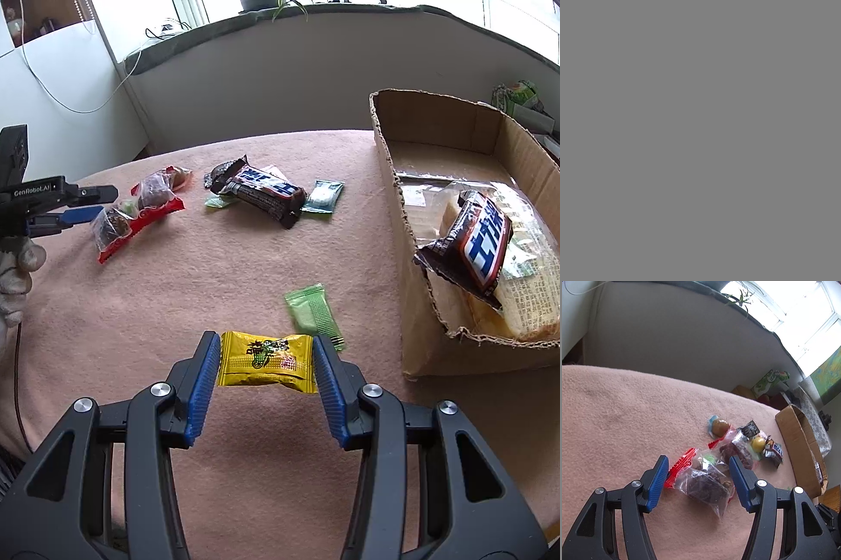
Input: distance the pale green sachet at 313,310 and the yellow snack packet at 265,361
Use a full sentence.
Output: The segment joining the pale green sachet at 313,310 and the yellow snack packet at 265,361 has a length of 5.4 centimetres.
Input: Estimate how far from the lens point 457,113 is. Tell me briefly.
Output: In camera coordinates, point 457,113 has a depth of 19.9 centimetres.
Input: Is the chocolate bar at 262,189 farther from the camera than the pale green sachet at 313,310, or is it the other way around? Use a full sentence.
Output: Out of the chocolate bar at 262,189 and the pale green sachet at 313,310, the one further from the camera is the chocolate bar.
Input: Need depth of the cardboard box at 413,275 from the camera. Use a full sentence.
Output: From where the picture was taken, the cardboard box at 413,275 is about 9.9 centimetres away.
Input: Guess how far the yellow snack packet at 265,361 is from the lens. Use a full sentence.
Output: Relative to the camera, the yellow snack packet at 265,361 sits at a depth of 11.0 centimetres.
